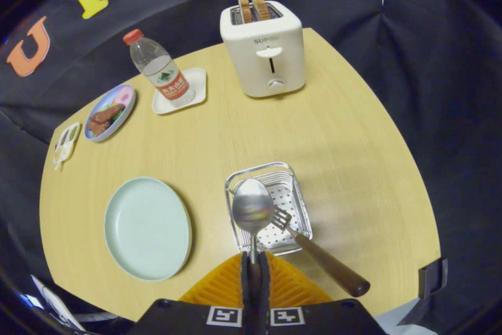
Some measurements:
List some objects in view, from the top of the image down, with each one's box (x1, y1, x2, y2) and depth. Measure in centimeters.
1. white toaster: [219, 1, 306, 97], 23.5 cm
2. plastic water bottle: [123, 29, 195, 107], 23.6 cm
3. white square plate: [152, 68, 207, 115], 41.5 cm
4. metal wire basket: [225, 162, 312, 256], 28.8 cm
5. light green plate: [105, 177, 192, 281], 29.2 cm

